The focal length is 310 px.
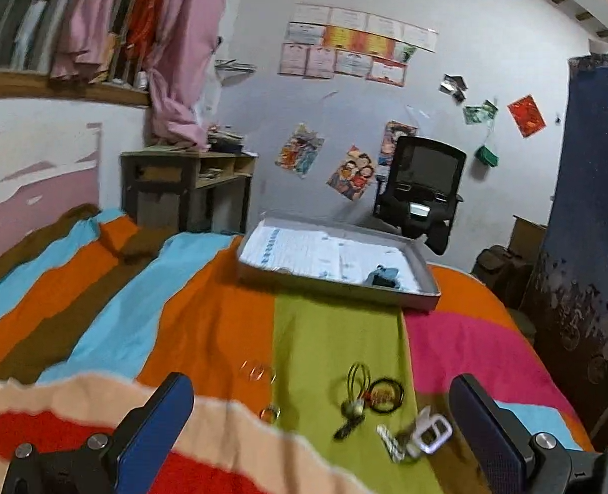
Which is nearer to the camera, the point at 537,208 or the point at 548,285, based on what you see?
the point at 548,285

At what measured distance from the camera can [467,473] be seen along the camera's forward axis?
0.262m

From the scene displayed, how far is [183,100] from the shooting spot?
139.8cm

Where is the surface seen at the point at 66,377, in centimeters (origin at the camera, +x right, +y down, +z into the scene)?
(-35.5, 17.4, 32.2)

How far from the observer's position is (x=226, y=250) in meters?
0.765

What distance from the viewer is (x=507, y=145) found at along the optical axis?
211.7cm

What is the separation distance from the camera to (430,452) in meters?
0.299

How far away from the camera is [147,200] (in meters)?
1.362

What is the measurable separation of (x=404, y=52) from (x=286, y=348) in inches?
97.39

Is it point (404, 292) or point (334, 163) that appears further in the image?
point (334, 163)

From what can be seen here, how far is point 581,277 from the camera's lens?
2.666 feet

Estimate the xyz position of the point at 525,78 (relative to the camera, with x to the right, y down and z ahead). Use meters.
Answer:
(1.904, -1.602, 1.913)

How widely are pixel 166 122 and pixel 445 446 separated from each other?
1574mm

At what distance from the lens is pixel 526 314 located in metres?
1.172

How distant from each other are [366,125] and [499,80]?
1301 mm

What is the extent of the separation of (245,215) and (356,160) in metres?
0.971

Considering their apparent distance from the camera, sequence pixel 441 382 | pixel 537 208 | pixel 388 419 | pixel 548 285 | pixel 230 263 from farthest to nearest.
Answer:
1. pixel 537 208
2. pixel 548 285
3. pixel 230 263
4. pixel 441 382
5. pixel 388 419

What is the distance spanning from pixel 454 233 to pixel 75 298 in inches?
101.36

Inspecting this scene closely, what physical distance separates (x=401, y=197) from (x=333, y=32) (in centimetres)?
146.8

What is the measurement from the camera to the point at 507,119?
2.051 m

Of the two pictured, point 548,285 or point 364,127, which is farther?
point 364,127

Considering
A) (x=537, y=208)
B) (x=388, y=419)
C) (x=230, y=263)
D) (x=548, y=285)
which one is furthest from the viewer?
(x=537, y=208)

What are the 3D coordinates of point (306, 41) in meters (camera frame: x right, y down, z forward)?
(-0.004, -1.636, 2.044)
